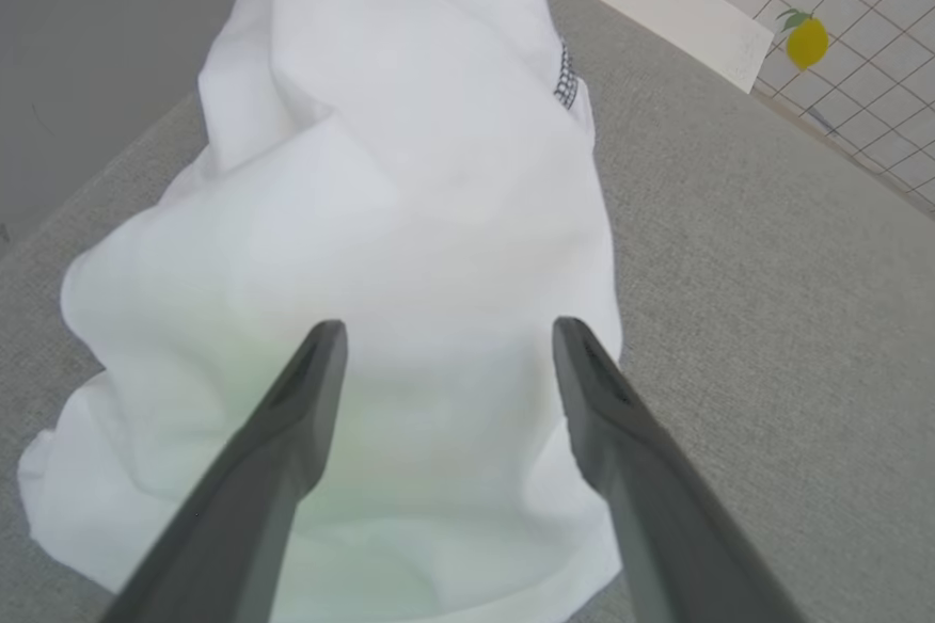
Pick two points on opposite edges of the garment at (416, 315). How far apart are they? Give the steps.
Real size ≈ 14.4 cm
Edge pixels: (64, 315), (618, 315)
Size in pixels = 618 - 64 = 554 px
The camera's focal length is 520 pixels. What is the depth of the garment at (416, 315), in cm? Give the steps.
Depth = focal length × real size / size in pixels = 520 × 14.4 / 554 = 13.5 cm
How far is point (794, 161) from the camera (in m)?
0.28
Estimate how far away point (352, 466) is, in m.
0.13
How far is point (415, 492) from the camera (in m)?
0.13
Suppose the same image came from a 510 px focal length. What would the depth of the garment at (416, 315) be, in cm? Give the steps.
Depth = focal length × real size / size in pixels = 510 × 14.4 / 554 = 13.3 cm
